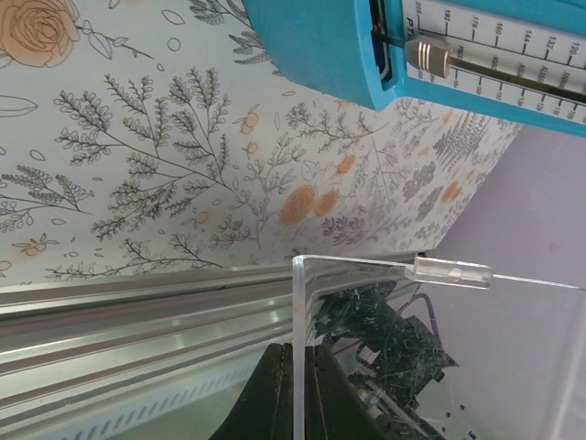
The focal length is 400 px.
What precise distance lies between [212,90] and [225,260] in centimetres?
13.9

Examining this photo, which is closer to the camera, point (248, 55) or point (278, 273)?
point (248, 55)

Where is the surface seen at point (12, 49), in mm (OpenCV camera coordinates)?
(-98, -60, 137)

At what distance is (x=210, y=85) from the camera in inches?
7.94

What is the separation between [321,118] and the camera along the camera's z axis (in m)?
0.281

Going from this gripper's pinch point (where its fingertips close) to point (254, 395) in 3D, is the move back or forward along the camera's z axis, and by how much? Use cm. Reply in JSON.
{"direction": "back", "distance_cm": 2.9}

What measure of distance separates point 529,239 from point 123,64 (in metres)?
0.726

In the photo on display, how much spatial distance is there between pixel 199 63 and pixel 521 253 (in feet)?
2.278

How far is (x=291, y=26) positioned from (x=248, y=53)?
0.037m

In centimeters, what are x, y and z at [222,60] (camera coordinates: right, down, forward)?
(-3.5, -8.0, 19.7)

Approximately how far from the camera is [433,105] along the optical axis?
39.2cm

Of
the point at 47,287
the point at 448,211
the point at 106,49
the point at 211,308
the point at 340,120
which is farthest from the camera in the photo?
the point at 448,211

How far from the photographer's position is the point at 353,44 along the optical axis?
0.161 metres

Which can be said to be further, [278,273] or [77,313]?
[278,273]

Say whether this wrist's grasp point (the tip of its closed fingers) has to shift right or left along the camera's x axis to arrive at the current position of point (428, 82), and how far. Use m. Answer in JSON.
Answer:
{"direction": "right", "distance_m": 0.059}

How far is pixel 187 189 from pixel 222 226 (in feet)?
0.166

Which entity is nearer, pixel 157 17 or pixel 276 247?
pixel 157 17

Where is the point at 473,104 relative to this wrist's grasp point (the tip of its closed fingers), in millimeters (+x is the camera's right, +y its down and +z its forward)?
(77, -84, 77)

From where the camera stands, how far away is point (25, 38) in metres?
0.137

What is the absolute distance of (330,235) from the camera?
403 millimetres

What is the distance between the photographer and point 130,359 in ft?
0.939

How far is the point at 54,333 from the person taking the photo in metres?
0.225

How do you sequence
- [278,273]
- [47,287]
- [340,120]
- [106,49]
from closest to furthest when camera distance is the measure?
[106,49] < [47,287] < [340,120] < [278,273]

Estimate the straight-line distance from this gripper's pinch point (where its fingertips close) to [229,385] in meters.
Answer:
0.387

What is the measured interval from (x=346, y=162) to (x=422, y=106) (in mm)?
104

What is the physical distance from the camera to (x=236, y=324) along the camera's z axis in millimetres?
368

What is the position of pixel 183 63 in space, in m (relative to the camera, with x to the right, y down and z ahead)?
(-0.051, -0.073, 0.184)
